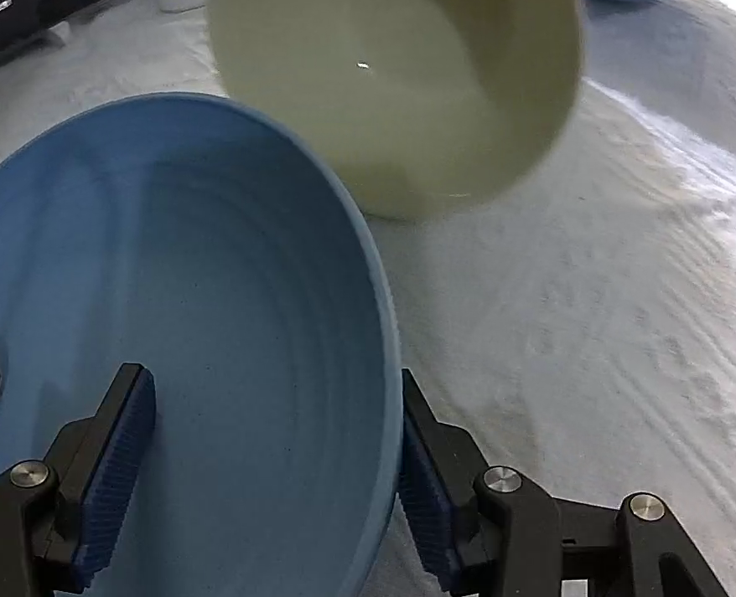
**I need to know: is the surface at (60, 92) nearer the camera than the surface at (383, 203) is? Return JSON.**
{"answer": false}

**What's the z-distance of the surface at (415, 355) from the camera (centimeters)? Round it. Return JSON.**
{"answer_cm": 15}

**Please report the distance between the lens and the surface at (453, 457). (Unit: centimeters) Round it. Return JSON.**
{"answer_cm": 9}

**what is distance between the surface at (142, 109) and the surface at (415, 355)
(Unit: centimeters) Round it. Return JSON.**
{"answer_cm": 11}

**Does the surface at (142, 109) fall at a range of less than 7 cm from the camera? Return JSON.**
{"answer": false}

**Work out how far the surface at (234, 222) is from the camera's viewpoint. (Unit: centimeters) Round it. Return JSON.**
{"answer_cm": 14}

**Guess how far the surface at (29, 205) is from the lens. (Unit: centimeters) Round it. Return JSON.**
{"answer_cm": 16}

